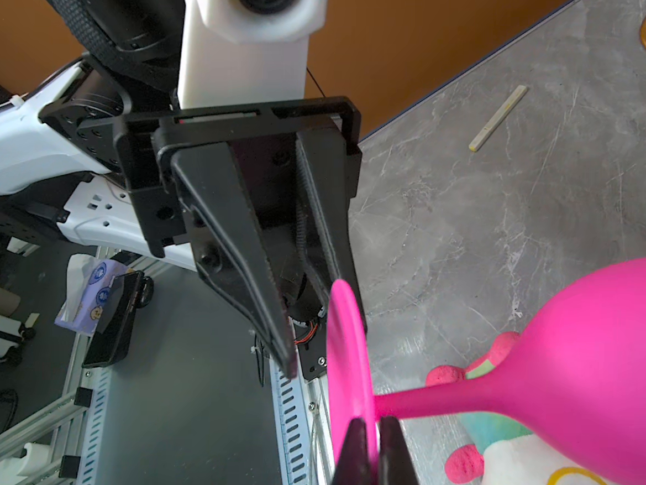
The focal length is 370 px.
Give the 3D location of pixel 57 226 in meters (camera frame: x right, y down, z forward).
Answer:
(-0.275, -0.018, 0.436)

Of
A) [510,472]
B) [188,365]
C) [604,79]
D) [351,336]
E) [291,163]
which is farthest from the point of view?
[188,365]

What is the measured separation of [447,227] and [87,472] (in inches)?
25.97

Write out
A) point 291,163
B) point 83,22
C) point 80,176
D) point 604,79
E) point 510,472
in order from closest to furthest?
1. point 291,163
2. point 83,22
3. point 510,472
4. point 80,176
5. point 604,79

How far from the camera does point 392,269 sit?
52.2cm

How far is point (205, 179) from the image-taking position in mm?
136

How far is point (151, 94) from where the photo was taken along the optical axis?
0.795 ft

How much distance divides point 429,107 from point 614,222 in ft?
1.168

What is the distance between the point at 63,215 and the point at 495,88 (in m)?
0.613

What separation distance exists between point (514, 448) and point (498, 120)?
0.427 m

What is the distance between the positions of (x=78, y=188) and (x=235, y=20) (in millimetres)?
398

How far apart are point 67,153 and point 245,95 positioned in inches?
7.81

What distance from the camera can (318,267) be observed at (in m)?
0.161

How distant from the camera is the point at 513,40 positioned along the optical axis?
0.657m

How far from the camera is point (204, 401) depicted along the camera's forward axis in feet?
1.950

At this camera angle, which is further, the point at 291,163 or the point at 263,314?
the point at 291,163

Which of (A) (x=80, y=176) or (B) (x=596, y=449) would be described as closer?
(B) (x=596, y=449)

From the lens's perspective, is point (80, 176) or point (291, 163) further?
point (80, 176)

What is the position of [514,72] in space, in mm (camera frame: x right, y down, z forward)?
(322, -268, 571)

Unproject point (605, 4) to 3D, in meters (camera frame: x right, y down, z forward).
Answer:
(0.466, -0.367, 0.534)

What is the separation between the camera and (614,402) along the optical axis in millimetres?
99

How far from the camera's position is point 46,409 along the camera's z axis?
74.9 centimetres

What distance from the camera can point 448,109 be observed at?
61.1 centimetres
